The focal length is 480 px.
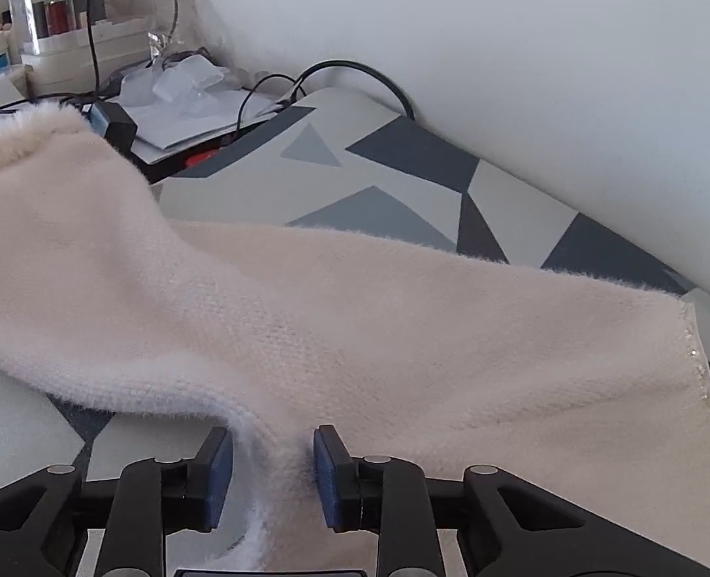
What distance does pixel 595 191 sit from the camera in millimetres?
348

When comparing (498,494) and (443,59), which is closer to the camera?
(498,494)

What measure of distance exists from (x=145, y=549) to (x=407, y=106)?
434 mm

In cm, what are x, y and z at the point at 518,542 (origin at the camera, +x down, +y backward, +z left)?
(3.7, -6.4, -2.6)

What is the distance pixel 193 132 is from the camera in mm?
449

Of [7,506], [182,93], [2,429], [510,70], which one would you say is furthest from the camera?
[182,93]

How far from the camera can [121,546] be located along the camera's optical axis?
0.06 m

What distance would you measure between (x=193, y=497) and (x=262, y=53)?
0.54 meters

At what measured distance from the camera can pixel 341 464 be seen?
3.85 inches

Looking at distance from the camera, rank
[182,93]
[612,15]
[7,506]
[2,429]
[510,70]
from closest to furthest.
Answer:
[7,506]
[2,429]
[612,15]
[510,70]
[182,93]

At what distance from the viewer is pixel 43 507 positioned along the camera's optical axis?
6.2cm

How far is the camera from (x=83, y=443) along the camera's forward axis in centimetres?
17.5

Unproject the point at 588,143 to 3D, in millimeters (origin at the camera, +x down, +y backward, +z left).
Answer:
(-112, -335, -184)

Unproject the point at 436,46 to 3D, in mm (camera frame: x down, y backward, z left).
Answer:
(-209, -383, -77)

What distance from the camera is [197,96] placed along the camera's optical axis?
505 millimetres

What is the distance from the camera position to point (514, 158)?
1.270ft

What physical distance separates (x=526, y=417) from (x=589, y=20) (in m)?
0.29

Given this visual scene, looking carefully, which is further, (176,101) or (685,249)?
(176,101)

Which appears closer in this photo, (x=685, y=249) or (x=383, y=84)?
(x=685, y=249)

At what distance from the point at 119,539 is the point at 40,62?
715 mm

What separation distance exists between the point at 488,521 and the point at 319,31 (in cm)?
48.6

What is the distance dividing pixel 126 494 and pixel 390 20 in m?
0.43

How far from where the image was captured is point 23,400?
0.622 ft
